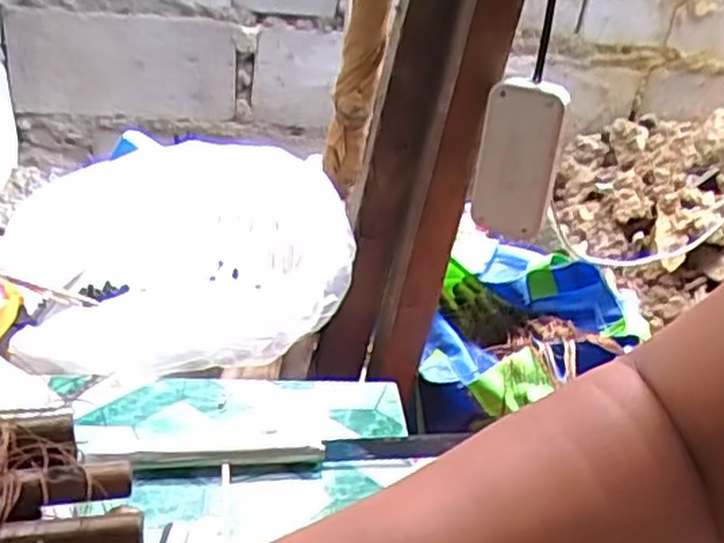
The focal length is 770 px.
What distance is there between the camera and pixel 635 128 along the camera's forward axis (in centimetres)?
166.0

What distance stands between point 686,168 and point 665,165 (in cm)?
7.1

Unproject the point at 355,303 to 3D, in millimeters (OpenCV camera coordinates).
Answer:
(-6, 29, 695)

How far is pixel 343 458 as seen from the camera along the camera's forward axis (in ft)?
1.34

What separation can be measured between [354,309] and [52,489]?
408 millimetres

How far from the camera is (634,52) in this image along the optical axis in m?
1.61

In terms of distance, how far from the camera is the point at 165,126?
1742mm

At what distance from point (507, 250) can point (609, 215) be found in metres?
0.76

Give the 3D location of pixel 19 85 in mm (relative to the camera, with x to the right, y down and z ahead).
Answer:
(-716, -388, 1605)

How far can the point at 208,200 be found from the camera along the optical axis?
76.6 cm

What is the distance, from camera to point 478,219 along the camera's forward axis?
0.61 metres

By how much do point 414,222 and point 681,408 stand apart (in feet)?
1.23

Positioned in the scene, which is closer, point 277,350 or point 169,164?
point 277,350

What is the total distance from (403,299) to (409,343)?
4.5cm

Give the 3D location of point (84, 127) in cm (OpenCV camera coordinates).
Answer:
(-59.2, -30.7, 163.9)

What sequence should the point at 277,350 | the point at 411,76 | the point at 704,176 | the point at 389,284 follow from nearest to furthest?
the point at 277,350, the point at 411,76, the point at 389,284, the point at 704,176

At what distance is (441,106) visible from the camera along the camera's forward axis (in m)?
0.61

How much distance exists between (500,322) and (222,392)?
41.9cm

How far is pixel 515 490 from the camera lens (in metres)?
0.27

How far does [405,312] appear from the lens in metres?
0.69

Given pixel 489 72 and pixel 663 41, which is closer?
pixel 489 72

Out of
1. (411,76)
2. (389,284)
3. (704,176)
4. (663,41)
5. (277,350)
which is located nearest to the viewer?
(277,350)

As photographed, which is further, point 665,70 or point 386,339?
point 665,70
